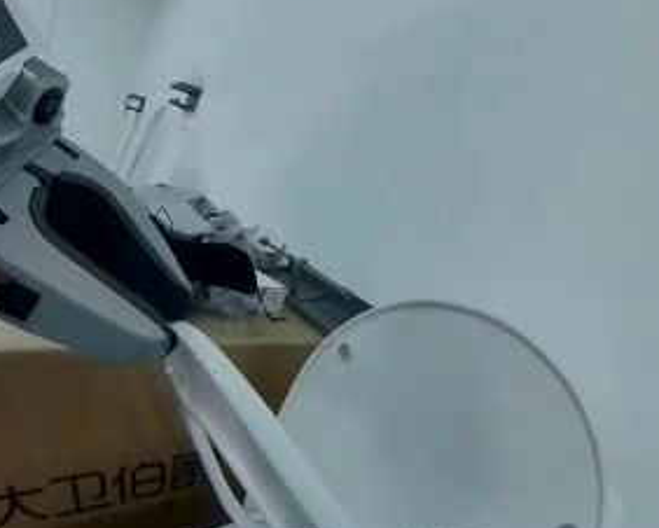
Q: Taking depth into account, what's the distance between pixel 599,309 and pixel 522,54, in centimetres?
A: 43.8 cm
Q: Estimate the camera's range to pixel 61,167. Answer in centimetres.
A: 16.1 cm
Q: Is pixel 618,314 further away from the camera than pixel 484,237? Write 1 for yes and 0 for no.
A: 0
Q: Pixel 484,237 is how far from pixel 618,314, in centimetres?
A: 22.4 cm
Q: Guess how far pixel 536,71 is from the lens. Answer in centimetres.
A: 51.0 cm
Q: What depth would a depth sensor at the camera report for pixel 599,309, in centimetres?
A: 38.1 cm
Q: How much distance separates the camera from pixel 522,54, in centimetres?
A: 53.3 cm
